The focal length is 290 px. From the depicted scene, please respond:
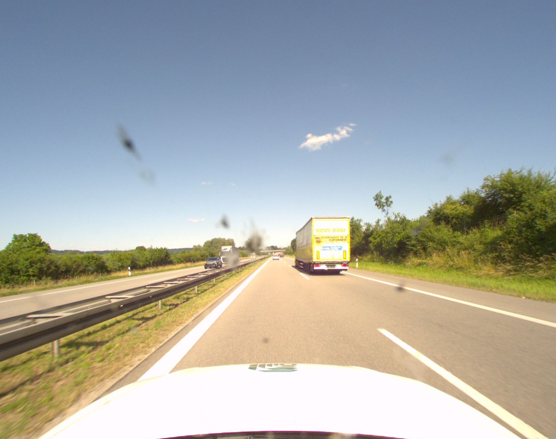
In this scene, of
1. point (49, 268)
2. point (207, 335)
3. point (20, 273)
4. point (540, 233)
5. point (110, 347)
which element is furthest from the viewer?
point (49, 268)

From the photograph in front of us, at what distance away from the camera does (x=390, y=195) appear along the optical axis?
33644mm

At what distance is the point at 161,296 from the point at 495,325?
7558 mm

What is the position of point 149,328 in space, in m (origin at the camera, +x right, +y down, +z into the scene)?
(-2.63, 2.19, 5.68)

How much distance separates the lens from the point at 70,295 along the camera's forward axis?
46.2 ft

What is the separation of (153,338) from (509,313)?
8.23 meters

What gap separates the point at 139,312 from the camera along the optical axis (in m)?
7.60

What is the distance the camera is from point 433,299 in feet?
30.6

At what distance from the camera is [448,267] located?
65.6 feet

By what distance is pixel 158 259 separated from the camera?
6230 cm

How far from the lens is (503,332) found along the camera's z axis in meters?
5.44

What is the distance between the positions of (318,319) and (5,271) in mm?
34270

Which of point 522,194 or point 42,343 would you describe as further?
point 522,194

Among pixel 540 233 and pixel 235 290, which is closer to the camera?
pixel 235 290

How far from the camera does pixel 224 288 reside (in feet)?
43.0

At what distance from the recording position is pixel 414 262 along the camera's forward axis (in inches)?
979

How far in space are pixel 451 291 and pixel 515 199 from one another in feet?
41.3

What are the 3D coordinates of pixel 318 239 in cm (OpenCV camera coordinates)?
(252, 136, 1905)

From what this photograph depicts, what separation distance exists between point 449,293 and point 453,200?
788 inches

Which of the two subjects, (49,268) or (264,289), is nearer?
(264,289)

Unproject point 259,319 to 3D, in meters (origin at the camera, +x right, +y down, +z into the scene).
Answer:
(-0.46, 2.35, 6.79)

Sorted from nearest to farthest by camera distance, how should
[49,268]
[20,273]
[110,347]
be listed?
[110,347] < [20,273] < [49,268]

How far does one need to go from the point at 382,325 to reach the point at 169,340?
4242mm
